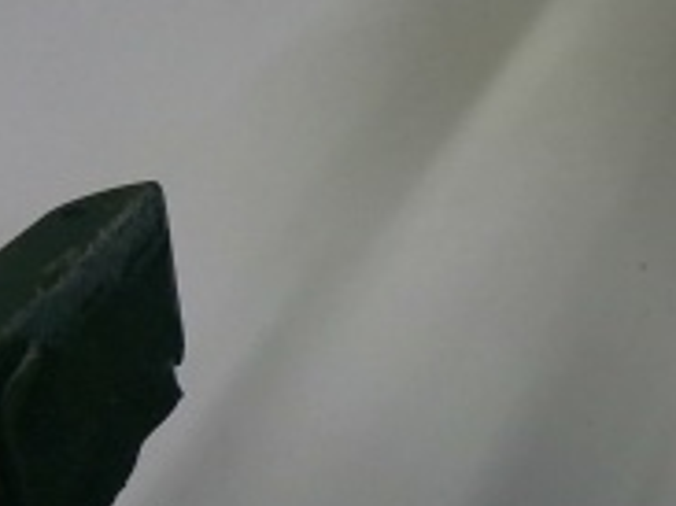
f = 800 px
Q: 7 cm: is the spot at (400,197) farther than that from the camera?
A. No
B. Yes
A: B
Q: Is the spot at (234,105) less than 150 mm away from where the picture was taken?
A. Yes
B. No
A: B
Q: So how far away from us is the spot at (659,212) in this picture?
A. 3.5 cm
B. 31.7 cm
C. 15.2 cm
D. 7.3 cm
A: C
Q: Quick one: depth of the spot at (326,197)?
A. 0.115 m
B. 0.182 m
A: B
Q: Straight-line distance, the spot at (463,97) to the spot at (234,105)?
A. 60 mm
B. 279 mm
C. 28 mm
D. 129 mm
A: A
